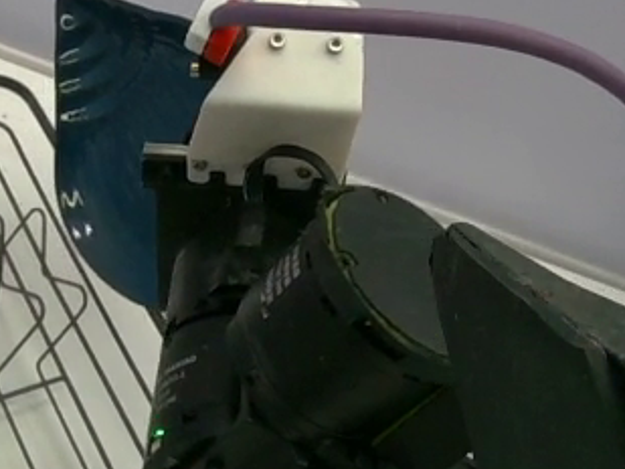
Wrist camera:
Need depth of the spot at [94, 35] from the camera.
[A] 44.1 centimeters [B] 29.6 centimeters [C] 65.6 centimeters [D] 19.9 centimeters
[A] 44.1 centimeters
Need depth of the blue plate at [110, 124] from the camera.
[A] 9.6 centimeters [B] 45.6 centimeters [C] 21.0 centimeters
[B] 45.6 centimeters
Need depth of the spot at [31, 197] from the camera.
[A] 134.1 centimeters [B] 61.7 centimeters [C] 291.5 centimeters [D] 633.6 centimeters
[B] 61.7 centimeters
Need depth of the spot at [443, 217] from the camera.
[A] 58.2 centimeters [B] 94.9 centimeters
[B] 94.9 centimeters
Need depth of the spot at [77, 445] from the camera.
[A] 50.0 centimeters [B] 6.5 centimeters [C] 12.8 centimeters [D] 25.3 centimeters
[A] 50.0 centimeters
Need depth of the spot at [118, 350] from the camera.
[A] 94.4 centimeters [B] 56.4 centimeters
[B] 56.4 centimeters
